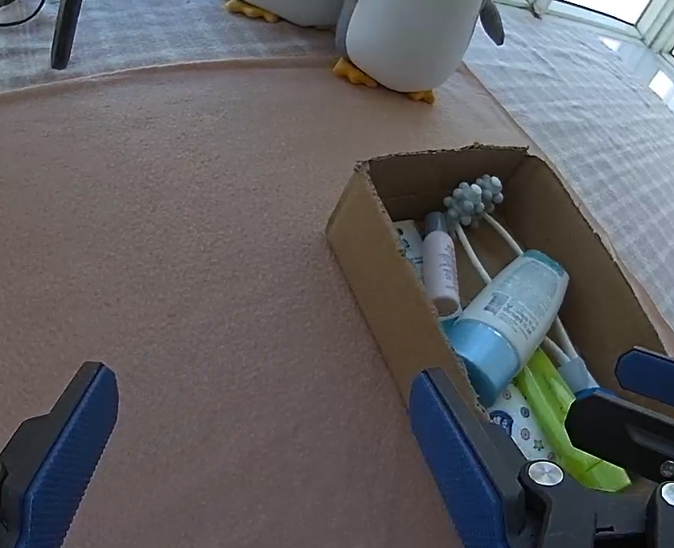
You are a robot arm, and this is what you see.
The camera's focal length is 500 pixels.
I'd like the distance from the camera to the spot at pixel 281,207.
approx. 32.0 centimetres

Estimate the camera's range to the spot at pixel 51,250.
approx. 24.5 centimetres

depth from camera for the spot at pixel 73,133
approx. 29.5 centimetres

depth from camera for the spot at pixel 98,418
approx. 9.5 centimetres

